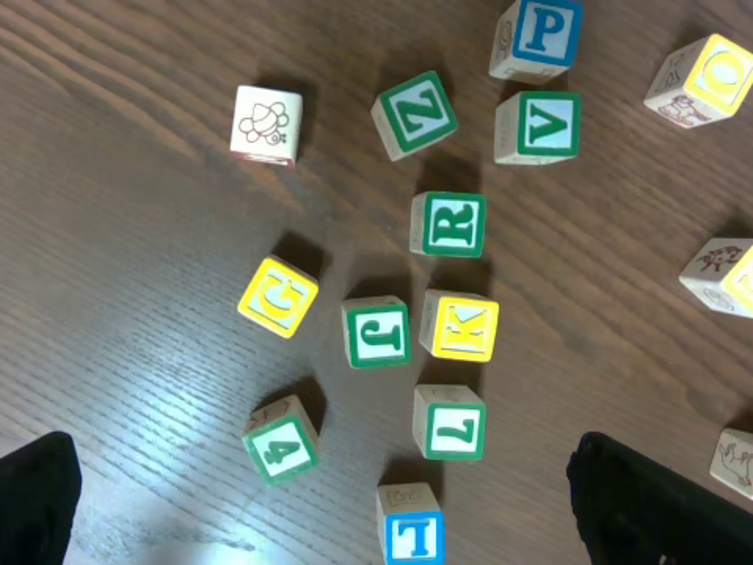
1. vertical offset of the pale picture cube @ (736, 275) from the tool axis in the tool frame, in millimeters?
Go 34 millimeters down.
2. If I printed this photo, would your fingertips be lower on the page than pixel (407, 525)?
No.
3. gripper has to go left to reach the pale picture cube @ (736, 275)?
No.
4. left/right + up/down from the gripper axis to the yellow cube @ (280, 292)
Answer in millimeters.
You'd move 19 millimeters left and 40 millimeters down.
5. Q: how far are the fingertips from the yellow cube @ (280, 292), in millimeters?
I estimate 154 millimeters.
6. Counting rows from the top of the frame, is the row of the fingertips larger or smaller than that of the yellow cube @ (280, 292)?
The row number is larger for the fingertips.
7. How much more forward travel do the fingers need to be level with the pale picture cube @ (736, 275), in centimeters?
About 15.6 centimeters along the axis.
